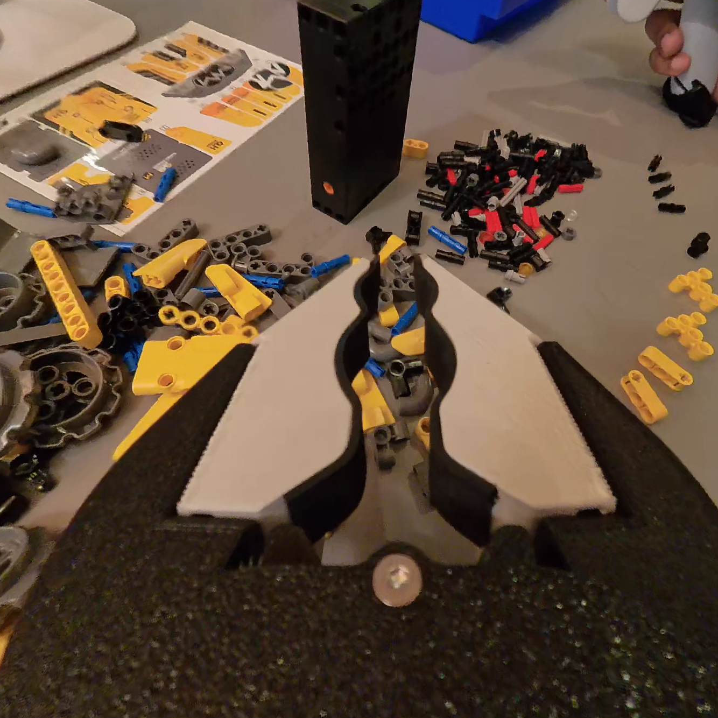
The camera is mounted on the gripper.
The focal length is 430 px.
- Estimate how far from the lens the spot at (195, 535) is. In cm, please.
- approx. 6.6 cm
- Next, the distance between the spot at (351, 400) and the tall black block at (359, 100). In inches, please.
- approx. 6.0 in
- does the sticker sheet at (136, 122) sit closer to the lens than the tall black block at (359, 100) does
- nope
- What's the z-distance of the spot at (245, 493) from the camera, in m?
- approx. 0.071 m
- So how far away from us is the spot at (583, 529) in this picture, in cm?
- approx. 6.2 cm
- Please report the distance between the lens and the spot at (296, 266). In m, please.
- approx. 0.214 m
